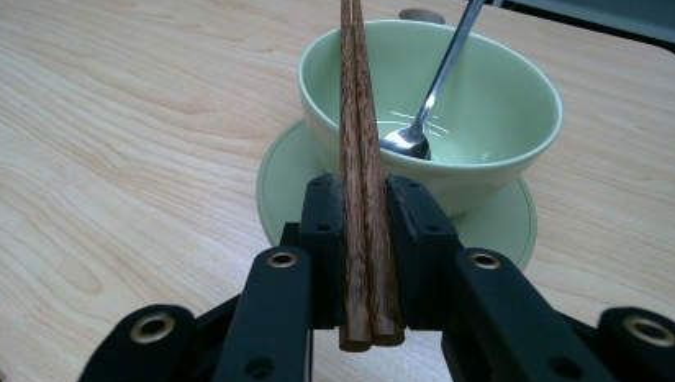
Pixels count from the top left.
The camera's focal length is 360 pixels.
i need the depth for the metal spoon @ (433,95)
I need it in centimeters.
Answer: 19.9 cm.
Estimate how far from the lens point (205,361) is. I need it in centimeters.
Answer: 6.1 cm.
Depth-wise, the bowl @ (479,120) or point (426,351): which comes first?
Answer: Point (426,351).
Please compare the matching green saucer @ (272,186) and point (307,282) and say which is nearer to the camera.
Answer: Point (307,282).
